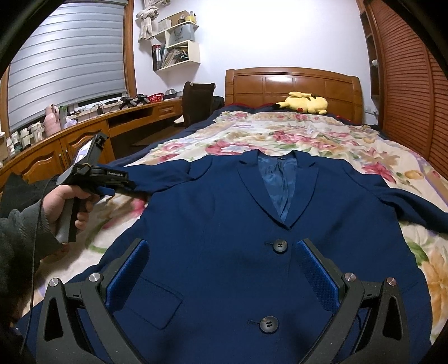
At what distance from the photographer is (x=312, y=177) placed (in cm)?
35.6

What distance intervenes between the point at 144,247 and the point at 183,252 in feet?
0.411

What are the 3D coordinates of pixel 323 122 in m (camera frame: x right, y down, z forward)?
(0.752, -0.501, 1.065)

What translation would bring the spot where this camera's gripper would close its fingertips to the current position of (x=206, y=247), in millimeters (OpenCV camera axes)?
(-22, 38, 93)

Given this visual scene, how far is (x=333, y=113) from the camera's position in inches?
48.98

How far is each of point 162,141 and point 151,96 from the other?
3.371ft

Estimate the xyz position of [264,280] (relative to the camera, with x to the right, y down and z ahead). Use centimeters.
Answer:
(4.7, 10.1, 17.3)

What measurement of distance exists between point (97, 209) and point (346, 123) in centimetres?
167.6

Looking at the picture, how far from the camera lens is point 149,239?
0.239 meters

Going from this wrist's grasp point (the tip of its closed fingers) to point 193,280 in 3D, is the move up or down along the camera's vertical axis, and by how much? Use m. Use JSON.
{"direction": "down", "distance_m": 0.067}

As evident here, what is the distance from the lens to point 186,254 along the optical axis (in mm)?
213

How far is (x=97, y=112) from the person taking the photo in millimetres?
1125

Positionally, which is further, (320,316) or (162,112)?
(162,112)

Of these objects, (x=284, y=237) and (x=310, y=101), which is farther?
(x=310, y=101)

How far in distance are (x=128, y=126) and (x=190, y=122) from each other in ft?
1.674

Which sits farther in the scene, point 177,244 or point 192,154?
point 192,154

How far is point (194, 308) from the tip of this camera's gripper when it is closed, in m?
0.091

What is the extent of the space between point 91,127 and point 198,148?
2.839ft

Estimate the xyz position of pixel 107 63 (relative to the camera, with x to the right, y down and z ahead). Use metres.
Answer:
(-1.176, -1.305, 1.117)

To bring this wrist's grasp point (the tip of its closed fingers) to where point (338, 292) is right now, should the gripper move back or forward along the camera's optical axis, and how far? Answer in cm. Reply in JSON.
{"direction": "back", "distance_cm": 7.4}

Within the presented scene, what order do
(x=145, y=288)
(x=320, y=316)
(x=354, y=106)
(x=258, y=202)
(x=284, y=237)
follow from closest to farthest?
(x=320, y=316) < (x=145, y=288) < (x=284, y=237) < (x=258, y=202) < (x=354, y=106)

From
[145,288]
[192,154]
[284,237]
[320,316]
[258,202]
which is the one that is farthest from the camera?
[192,154]

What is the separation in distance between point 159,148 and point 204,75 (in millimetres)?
1522

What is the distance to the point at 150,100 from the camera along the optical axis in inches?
59.09

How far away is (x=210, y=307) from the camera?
0.490 feet

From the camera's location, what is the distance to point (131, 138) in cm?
129.4

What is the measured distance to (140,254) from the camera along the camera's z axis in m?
0.094
